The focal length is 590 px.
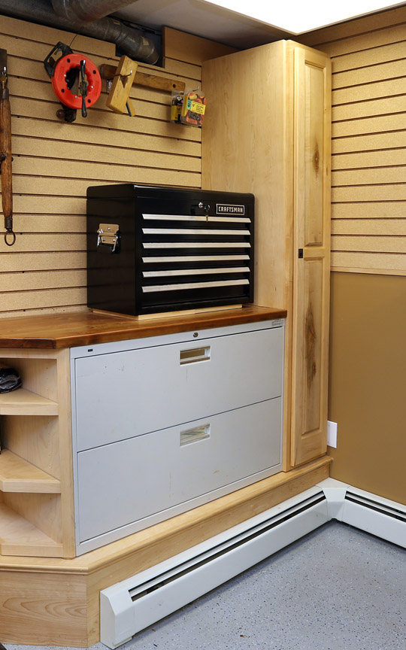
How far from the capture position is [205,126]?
3262mm

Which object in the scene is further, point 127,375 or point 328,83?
point 328,83

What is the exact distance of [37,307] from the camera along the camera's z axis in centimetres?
271

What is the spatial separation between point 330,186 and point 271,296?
27.1 inches

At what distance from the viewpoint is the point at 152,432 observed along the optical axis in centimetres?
242

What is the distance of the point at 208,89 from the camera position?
3.23 metres

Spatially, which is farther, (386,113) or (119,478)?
(386,113)

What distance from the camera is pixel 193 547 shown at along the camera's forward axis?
2561 mm

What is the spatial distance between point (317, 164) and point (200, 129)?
71 centimetres

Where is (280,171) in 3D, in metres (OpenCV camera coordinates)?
(0.38, -0.76, 2.90)

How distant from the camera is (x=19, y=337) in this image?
6.83 ft

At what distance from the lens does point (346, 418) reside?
3.25 meters

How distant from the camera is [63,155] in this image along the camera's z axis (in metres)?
2.71

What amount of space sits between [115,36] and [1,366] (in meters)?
1.64

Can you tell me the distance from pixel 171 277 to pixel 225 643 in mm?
1494

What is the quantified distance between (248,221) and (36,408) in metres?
1.46

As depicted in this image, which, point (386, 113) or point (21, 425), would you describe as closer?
point (21, 425)

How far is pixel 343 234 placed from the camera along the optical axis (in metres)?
3.15

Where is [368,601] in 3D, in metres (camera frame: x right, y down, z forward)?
(0.71, 1.18, 2.52)

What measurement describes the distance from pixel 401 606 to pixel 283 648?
1.97 feet

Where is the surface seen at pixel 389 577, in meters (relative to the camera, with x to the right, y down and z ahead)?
(0.86, 1.16, 2.70)
